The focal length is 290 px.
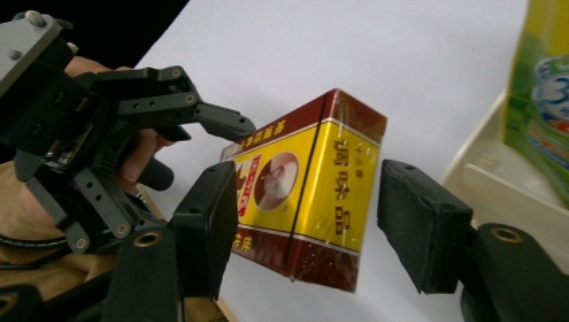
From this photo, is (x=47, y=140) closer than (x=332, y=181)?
No

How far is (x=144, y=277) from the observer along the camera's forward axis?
5.4cm

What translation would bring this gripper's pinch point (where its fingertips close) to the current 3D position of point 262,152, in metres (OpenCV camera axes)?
(-0.019, -0.011, 0.021)

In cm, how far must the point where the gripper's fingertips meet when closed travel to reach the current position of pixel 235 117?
6.5

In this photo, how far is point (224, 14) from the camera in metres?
0.464

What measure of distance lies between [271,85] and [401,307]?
0.860 ft

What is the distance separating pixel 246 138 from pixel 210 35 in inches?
14.42

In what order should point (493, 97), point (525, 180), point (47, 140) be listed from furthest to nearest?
point (493, 97) > point (525, 180) > point (47, 140)

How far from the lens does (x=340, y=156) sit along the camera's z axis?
0.097 meters

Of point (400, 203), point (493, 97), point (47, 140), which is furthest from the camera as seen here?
point (493, 97)

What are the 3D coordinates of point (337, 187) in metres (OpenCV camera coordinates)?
(0.017, 0.009, 0.095)

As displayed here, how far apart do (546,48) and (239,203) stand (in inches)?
5.97

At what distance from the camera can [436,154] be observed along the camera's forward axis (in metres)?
0.231

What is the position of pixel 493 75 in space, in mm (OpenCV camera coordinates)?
(171, -70, 236)

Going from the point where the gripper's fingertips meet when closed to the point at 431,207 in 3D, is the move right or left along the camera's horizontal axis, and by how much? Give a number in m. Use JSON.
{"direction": "right", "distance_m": 0.027}

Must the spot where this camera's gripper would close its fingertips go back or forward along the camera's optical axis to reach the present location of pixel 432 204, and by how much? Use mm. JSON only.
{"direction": "back", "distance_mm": 43}

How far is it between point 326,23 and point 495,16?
0.556ft

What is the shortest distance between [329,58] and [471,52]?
136mm

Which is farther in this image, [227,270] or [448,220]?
[227,270]

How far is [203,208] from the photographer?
0.068 meters

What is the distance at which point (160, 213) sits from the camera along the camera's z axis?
0.350 metres

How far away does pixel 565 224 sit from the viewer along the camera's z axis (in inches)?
5.57

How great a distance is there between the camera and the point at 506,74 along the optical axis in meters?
0.232

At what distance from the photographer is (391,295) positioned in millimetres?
207

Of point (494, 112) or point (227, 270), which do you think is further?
point (227, 270)

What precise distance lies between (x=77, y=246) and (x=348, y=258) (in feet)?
0.444

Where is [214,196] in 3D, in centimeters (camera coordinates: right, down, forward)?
(-1.8, 0.9, 7.4)
